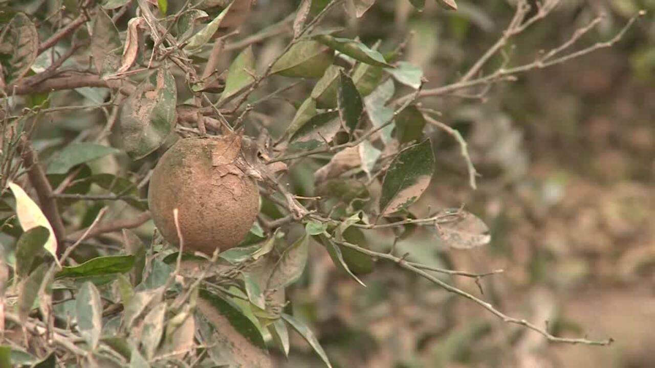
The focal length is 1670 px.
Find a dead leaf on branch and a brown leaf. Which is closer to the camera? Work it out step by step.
Dead leaf on branch: at (463, 231), depth ≈ 114.8 cm
Brown leaf: at (131, 44), depth ≈ 96.8 cm
Compare the depths: 96.8 < 114.8
Closer: brown leaf
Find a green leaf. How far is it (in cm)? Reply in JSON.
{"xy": [149, 114], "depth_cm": 98.3}
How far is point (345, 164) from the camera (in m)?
1.165
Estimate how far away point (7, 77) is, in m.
1.059
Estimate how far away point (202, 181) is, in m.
0.961
